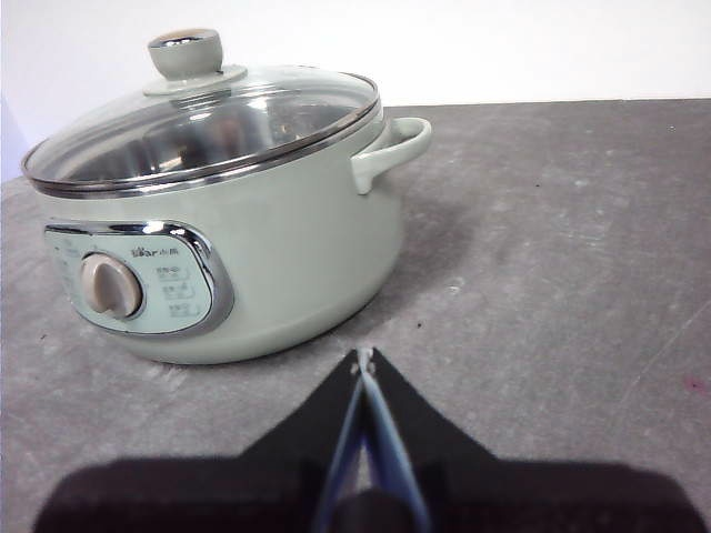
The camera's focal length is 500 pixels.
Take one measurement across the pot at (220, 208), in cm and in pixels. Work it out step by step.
Actual span: about 25.4 cm
Opposite edges: (34, 148), (394, 261)
Apparent span = sqrt((394 - 34)^2 + (261 - 148)^2) = 377 px
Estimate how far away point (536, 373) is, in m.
0.290
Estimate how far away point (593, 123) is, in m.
0.616
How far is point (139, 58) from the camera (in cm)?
99.8
